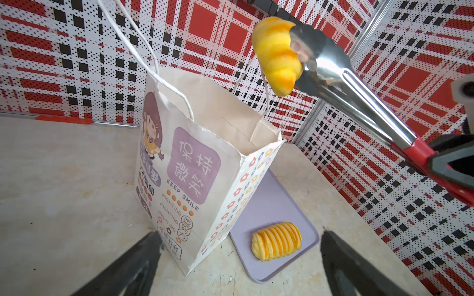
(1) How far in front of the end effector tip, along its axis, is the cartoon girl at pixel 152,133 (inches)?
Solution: 6.4
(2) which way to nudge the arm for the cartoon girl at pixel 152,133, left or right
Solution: left
